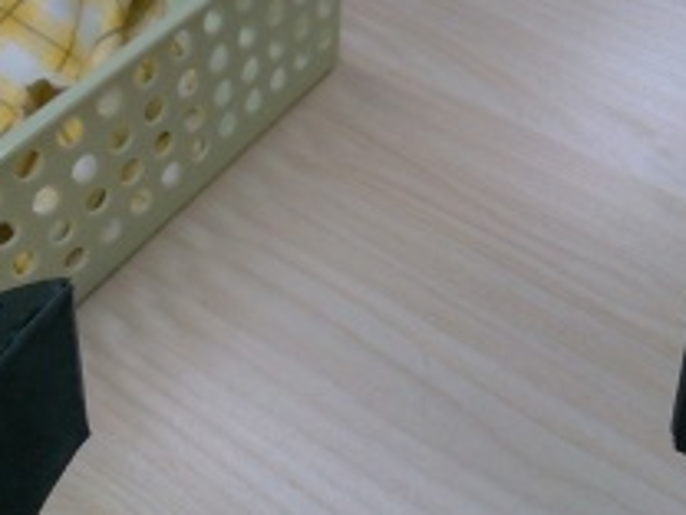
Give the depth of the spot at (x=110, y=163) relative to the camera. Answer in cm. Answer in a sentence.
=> Along the camera's viewing axis, the spot at (x=110, y=163) is 21.6 cm out.
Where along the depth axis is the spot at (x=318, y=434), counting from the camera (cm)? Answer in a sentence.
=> The spot at (x=318, y=434) lies at roughly 22.0 cm from the camera.
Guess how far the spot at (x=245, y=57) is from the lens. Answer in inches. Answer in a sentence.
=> From the viewpoint of this photo, the spot at (x=245, y=57) is 9.8 in away.
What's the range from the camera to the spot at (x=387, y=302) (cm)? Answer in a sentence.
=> The z-distance from the camera to the spot at (x=387, y=302) is 24.7 cm.
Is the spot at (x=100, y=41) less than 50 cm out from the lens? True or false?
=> true
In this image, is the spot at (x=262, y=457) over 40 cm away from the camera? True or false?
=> false
